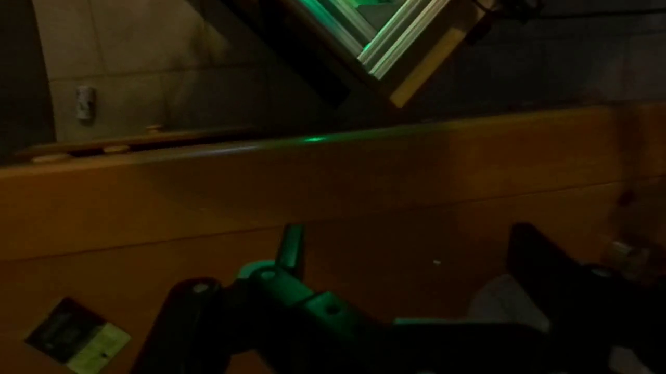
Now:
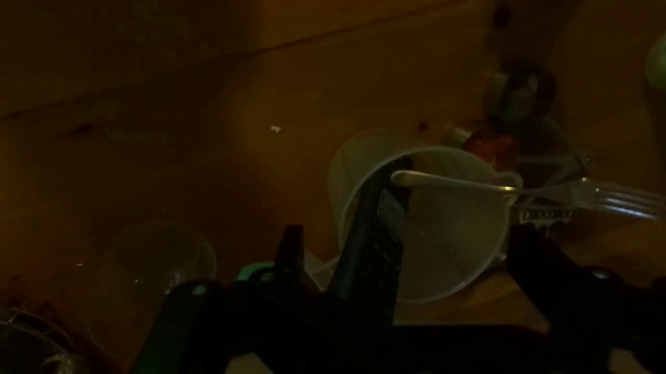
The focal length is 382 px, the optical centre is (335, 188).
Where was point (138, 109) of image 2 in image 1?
[340, 237]
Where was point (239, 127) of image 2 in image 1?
[409, 260]
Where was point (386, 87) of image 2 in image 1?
hidden
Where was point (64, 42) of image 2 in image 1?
[306, 184]
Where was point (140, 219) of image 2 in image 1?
hidden
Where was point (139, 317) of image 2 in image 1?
out of view
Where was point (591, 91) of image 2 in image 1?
out of view
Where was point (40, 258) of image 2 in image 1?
hidden
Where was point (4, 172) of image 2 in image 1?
[229, 270]
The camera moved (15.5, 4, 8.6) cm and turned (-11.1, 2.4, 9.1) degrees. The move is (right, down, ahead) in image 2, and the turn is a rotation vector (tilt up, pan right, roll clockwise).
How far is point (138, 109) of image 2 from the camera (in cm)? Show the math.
Match in image 1: (340, 237)
Lens distortion: small
Corrected for the turn = (340, 237) rotated by (11.1, -2.4, -9.1) degrees = (326, 163)
Parallax in x = 326 − 138 = 188 px
Pixels from centre = 326 − 335 = -9 px
Depth = (focal length × move right − pixels from centre × move ahead) ÷ parallax = (382 × 15.5 − (-9) × 8.6) ÷ 188 = (5921 − (-77.4)) ÷ 188 = 5998.4 ÷ 188 = 31.9 cm
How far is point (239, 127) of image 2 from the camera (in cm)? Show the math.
Match in image 1: (409, 260)
Lens distortion: small
Corrected for the turn = (409, 260) rotated by (11.1, -2.4, -9.1) degrees = (396, 174)
Parallax in x = 396 − 239 = 157 px
Pixels from centre = 396 − 335 = 61 px
Depth = (focal length × move right − pixels from centre × move ahead) ÷ parallax = (382 × 15.5 − 61 × 8.6) ÷ 157 = (5921 − 524.6) ÷ 157 = 5396.4 ÷ 157 = 34.4 cm
